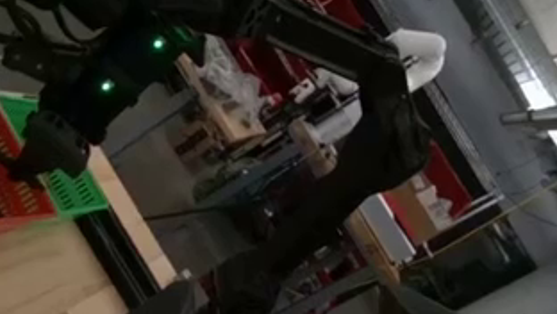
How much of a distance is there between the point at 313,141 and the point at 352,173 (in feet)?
5.570

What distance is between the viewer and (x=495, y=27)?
14.542ft

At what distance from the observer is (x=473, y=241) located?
16.260 feet

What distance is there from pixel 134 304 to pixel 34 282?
160mm

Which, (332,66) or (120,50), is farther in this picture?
(332,66)

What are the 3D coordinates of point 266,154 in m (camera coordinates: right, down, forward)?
(-0.057, -0.007, 2.616)

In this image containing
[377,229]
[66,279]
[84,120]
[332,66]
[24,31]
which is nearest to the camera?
[24,31]

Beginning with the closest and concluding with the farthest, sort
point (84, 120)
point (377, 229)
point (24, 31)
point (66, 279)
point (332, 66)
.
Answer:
point (24, 31)
point (84, 120)
point (332, 66)
point (66, 279)
point (377, 229)

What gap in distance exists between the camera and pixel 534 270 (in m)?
4.856

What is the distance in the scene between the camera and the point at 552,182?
4.547 m

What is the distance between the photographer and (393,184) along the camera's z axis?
0.619m

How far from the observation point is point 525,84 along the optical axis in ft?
14.228

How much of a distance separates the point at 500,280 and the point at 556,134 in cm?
129.8

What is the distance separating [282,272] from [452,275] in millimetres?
4774

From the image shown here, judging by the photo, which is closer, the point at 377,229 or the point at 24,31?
the point at 24,31

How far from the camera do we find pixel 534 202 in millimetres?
4785

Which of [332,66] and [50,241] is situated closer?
[332,66]

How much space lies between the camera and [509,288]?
489.6cm

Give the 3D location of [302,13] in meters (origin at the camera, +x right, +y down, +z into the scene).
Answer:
(0.020, -0.125, 0.524)

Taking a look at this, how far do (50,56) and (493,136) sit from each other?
4485 millimetres

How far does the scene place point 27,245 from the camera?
59.8 centimetres

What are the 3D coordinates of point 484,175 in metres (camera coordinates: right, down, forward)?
(1.584, 0.155, 4.584)

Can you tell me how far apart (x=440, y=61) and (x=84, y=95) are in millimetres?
2003
